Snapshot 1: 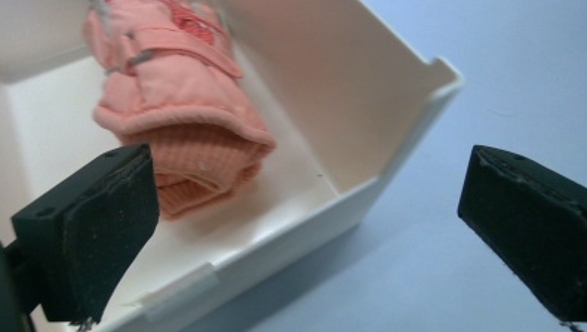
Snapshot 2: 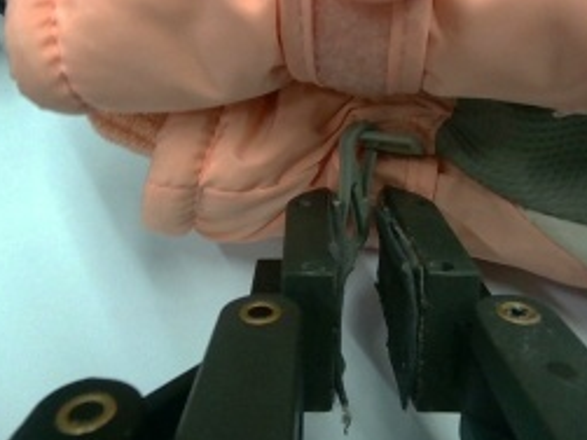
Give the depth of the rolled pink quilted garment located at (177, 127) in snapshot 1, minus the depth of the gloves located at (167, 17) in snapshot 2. 7.3cm
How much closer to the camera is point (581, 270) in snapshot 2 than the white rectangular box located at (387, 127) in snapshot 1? 8.2cm
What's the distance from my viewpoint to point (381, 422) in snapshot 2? 10.7cm
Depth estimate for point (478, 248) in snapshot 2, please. 10.1cm
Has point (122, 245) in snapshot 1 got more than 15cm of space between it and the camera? nope
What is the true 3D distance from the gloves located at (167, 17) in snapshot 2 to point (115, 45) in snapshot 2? 1.0cm
